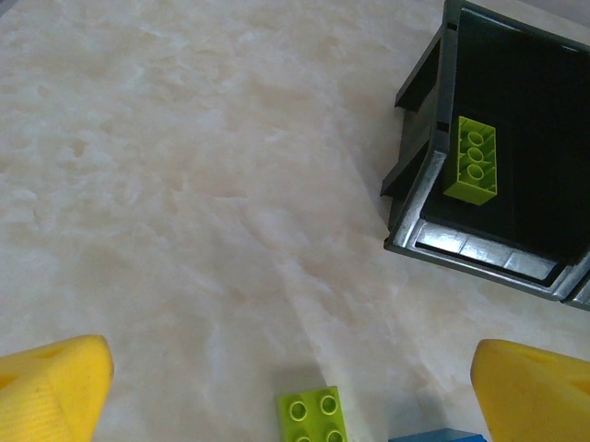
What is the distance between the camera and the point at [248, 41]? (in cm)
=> 31.0
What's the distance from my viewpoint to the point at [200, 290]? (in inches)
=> 8.6
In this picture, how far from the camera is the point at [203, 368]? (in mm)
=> 201
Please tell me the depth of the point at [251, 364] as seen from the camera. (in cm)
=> 20.6
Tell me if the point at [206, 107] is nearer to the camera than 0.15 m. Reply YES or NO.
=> NO.
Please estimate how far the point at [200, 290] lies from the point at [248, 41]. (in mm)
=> 218
